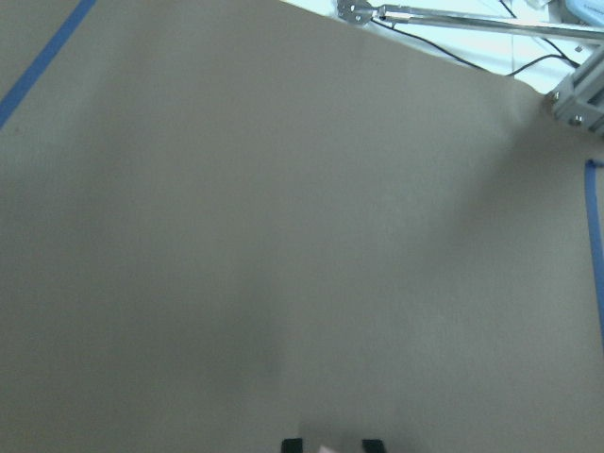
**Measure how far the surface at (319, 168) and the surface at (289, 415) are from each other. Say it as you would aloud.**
Fifteen centimetres.

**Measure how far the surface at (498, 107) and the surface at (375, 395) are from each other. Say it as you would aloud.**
Twenty-six centimetres.

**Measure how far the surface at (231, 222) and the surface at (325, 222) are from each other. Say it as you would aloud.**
Six centimetres.

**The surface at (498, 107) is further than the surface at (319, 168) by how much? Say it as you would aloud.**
Seven centimetres.

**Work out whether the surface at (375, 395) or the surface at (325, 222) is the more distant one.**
The surface at (325, 222).

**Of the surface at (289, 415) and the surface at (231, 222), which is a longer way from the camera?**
The surface at (231, 222).

